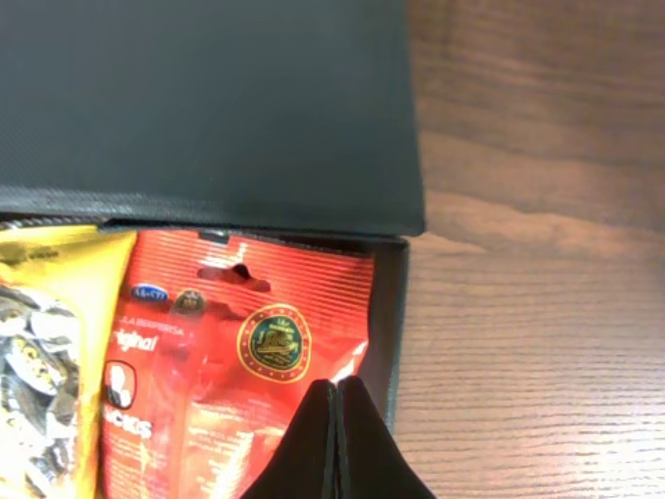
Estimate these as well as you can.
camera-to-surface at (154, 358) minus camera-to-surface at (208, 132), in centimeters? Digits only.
4.3

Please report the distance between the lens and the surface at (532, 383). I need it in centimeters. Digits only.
22.6

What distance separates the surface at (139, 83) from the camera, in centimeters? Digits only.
11.4

